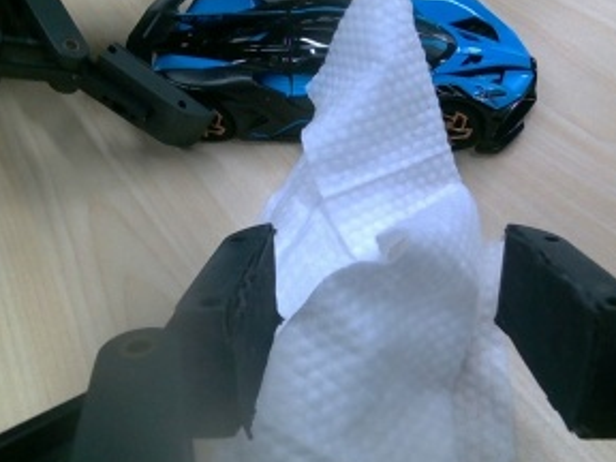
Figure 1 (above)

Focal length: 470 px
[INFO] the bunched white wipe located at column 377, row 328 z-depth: 97mm
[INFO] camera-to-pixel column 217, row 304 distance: 70mm
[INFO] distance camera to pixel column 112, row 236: 170mm
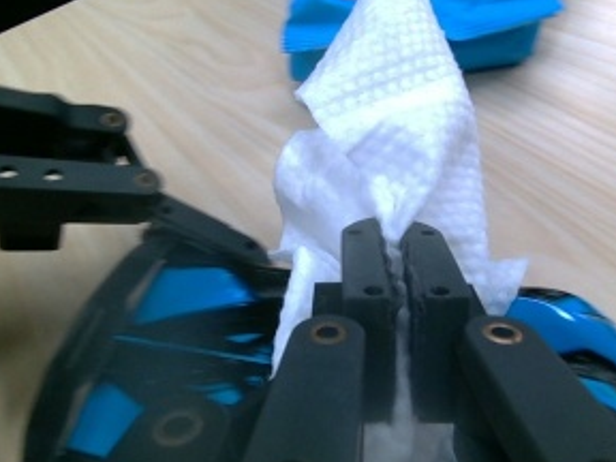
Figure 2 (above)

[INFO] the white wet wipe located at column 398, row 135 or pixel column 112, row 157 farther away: pixel column 112, row 157
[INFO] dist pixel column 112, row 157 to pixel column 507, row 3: 156mm
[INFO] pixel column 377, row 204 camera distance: 93mm
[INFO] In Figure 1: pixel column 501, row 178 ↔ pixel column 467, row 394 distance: 84mm
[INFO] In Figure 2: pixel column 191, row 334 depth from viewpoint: 130mm
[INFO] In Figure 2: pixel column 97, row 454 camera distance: 110mm
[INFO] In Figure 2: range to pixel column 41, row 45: 340mm
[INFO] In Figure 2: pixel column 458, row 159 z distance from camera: 97mm
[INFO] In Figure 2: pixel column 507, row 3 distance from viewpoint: 176mm
